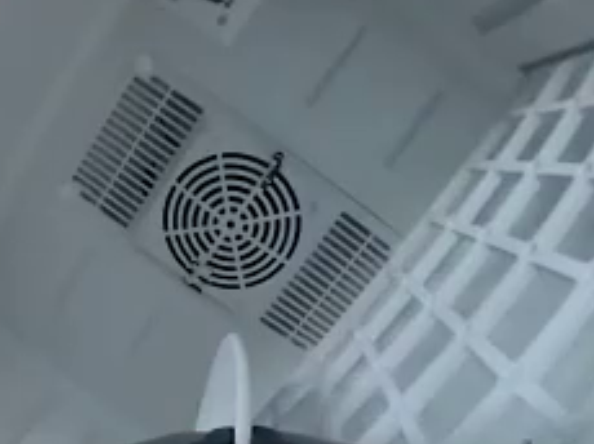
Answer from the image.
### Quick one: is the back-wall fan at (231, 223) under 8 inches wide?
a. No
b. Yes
b

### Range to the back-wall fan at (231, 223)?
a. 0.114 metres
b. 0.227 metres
b

